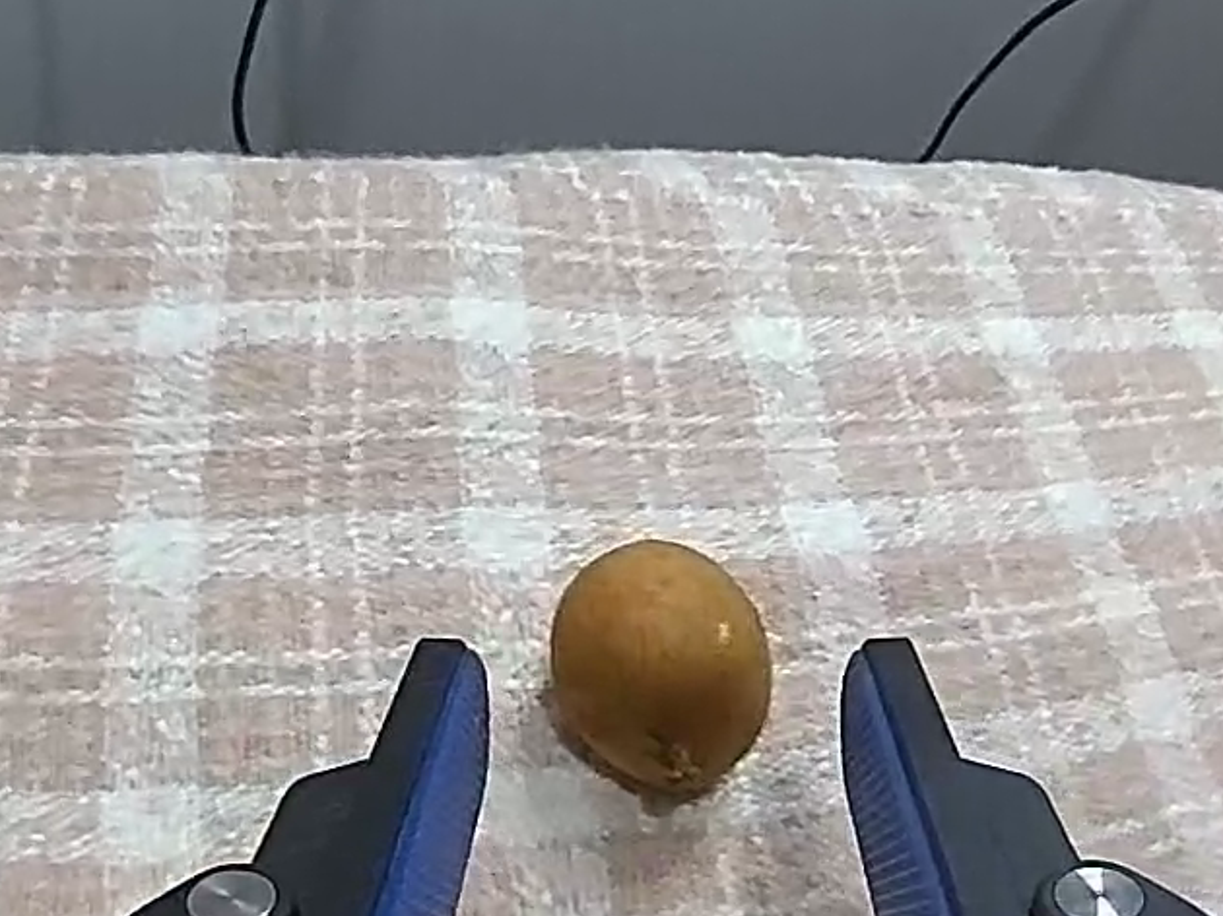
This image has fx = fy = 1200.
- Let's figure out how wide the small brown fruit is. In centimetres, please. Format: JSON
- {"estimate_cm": 2.9}
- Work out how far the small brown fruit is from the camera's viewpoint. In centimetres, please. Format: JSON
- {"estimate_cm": 13.2}
